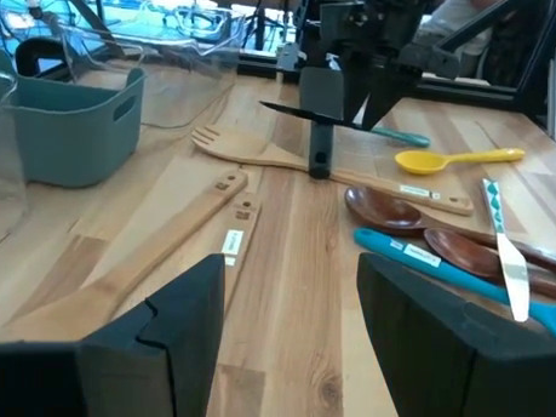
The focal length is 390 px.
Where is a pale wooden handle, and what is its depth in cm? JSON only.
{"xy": [454, 204], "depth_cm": 39.1}
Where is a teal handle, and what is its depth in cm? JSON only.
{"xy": [411, 138], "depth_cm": 50.8}
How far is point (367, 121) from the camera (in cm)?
45.1
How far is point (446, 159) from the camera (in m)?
0.46
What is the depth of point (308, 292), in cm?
28.0
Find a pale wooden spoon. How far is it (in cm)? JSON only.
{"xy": [236, 146], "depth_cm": 45.6}
